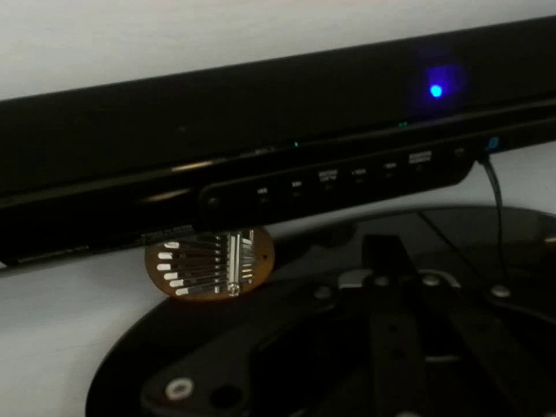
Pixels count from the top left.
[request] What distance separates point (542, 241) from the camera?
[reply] 27.8 cm
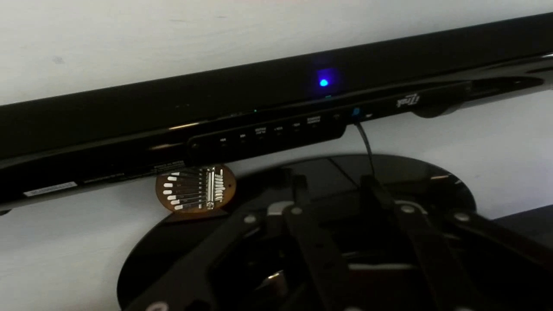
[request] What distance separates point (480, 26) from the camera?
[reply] 27.3 cm
